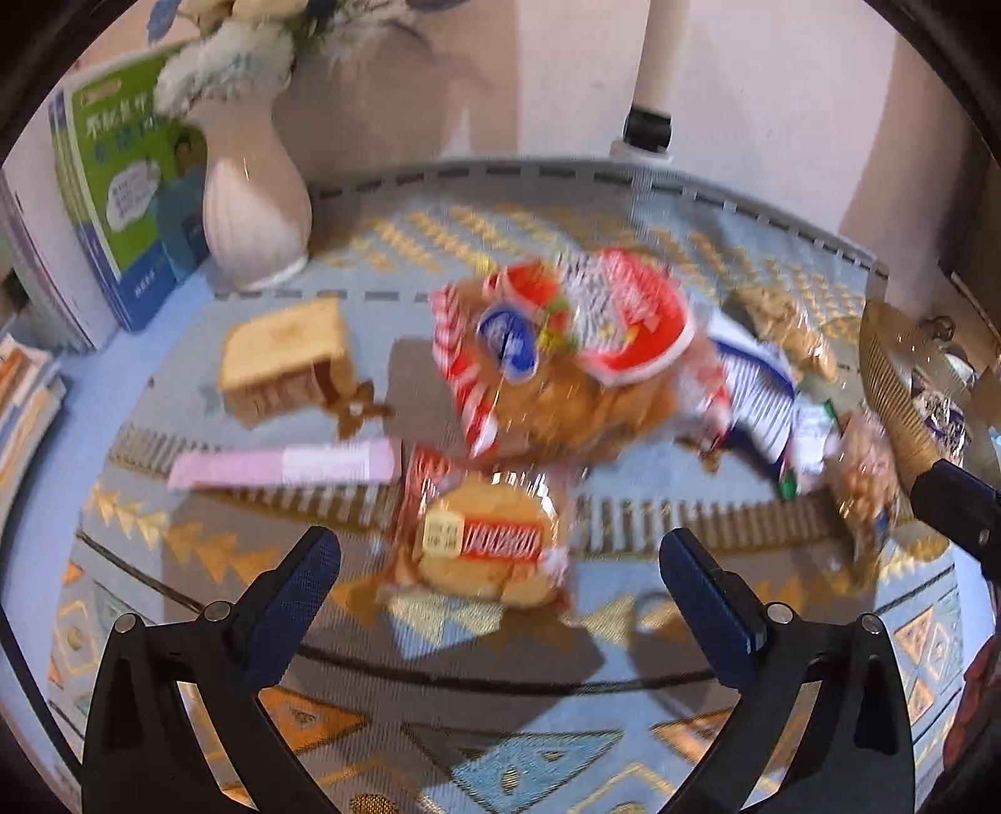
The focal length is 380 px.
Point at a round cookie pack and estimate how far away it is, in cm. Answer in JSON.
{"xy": [488, 535], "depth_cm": 13.0}
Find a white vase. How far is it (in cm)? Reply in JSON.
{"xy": [255, 210], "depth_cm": 20.5}
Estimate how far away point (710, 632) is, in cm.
7.0
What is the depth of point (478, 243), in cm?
28.0
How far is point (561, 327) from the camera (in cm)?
12.3
